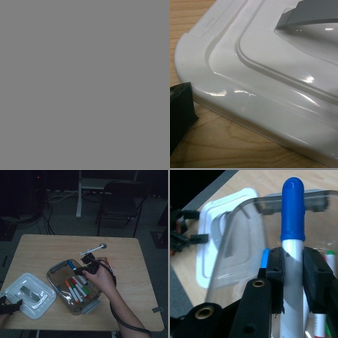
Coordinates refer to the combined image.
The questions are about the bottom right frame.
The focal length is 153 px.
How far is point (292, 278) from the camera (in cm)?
9.4
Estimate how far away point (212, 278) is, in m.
0.177
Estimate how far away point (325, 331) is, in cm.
22.3
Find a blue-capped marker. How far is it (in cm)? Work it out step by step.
Location: (292, 215)
Edges: (281, 209), (305, 209)
Size in the image = 305 − 281 = 24 px
Actual size ≈ 1.7 cm
Distance from the camera = focal length × actual size ÷ size in the image = 153 × 1.7 ÷ 24 = 10.8 cm
